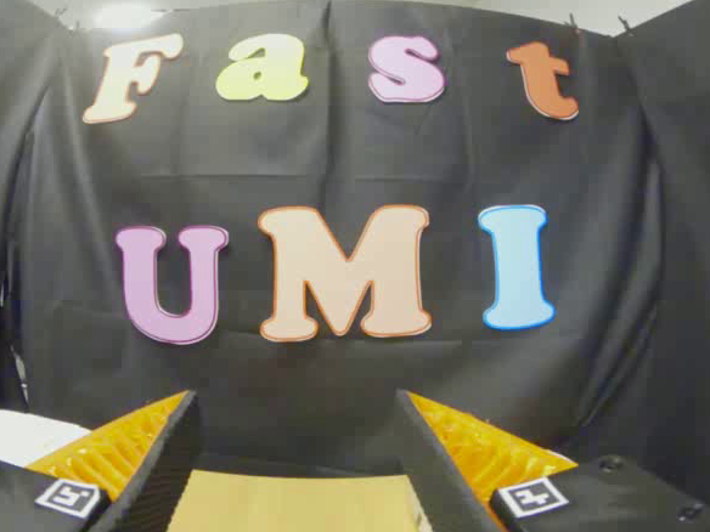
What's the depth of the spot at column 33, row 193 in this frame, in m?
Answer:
0.665 m
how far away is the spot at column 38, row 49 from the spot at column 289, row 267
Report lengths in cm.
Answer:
104.4 cm
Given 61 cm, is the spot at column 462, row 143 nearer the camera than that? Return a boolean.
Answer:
false
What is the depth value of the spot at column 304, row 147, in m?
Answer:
0.851 m
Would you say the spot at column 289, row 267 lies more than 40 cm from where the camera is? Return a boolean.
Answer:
true
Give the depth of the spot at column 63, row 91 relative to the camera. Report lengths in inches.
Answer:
28.2 in
